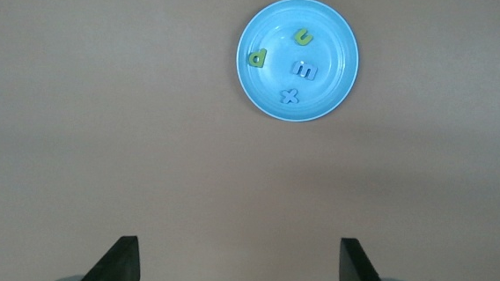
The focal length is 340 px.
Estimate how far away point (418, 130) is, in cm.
59.6
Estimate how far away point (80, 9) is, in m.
0.580
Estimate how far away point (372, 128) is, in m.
0.597
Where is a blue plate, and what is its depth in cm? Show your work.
Location: (297, 47)
Edge pixels: (237, 59), (357, 59)
Span in pixels = 357 - 237 = 120 px
Real span ≈ 19.8 cm
Depth = focal length · real span / span in pixels = 340 · 19.8 / 120 = 56.1 cm
